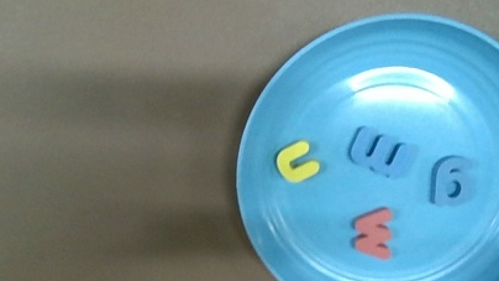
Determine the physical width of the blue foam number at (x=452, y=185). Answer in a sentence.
I'd say 25 mm.
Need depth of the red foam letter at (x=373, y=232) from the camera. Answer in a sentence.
Its depth is about 316 mm.
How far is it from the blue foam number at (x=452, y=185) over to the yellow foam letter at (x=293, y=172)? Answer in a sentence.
I get 104 mm.
